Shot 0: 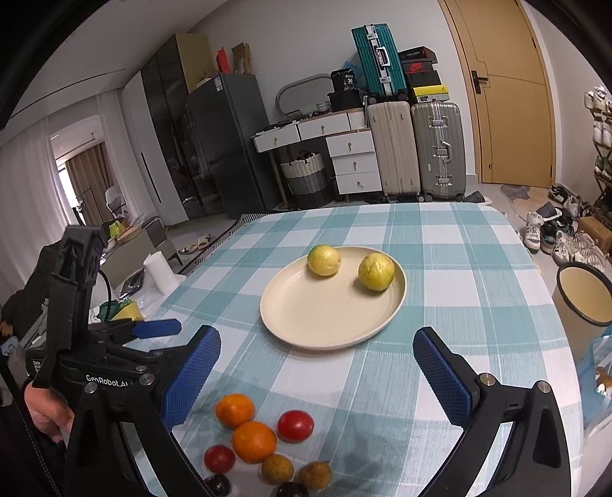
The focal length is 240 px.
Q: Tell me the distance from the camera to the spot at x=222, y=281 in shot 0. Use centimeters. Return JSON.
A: {"value_cm": 45.3}
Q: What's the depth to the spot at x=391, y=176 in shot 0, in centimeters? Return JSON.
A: {"value_cm": 172.1}
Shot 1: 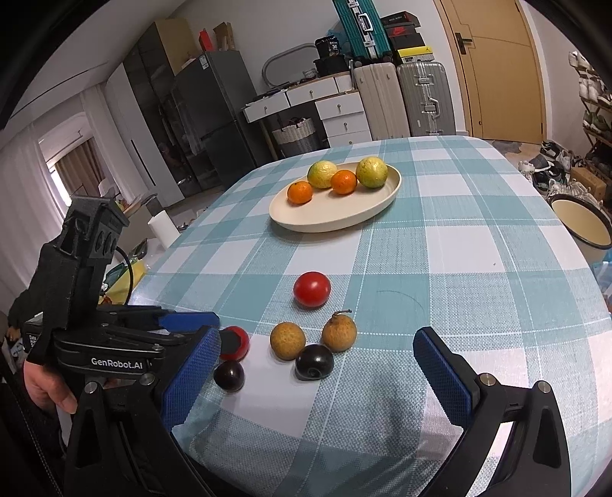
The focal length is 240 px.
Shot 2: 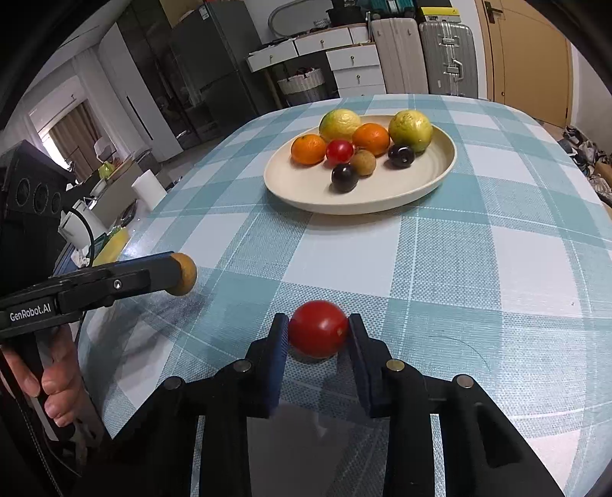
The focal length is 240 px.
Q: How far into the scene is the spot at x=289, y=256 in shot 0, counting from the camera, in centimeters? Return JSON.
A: {"value_cm": 46.8}
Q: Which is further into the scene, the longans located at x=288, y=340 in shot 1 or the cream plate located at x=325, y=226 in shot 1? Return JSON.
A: {"value": "cream plate"}
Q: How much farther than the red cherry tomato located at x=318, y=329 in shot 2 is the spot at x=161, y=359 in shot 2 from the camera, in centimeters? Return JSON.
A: {"value_cm": 4.1}
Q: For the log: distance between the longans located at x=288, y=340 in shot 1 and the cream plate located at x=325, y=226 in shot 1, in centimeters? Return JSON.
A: {"value_cm": 15.0}
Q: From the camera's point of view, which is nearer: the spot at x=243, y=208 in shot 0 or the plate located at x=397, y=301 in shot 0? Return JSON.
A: {"value": "plate located at x=397, y=301 in shot 0"}
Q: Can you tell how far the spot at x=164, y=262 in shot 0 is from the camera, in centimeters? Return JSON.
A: {"value_cm": 65.4}
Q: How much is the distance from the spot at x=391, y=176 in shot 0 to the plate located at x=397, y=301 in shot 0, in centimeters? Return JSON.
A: {"value_cm": 169.7}
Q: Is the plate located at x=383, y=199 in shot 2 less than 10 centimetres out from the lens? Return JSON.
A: {"value": false}
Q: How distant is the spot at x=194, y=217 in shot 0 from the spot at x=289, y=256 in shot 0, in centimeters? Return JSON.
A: {"value_cm": 288.8}
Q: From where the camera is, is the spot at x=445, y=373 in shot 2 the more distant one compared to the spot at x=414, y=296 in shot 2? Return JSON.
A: {"value": false}
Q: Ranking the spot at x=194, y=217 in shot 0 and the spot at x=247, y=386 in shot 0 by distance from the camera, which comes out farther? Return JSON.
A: {"value": "spot at x=194, y=217 in shot 0"}
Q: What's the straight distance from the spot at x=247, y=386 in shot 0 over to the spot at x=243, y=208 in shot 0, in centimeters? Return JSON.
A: {"value_cm": 227.0}
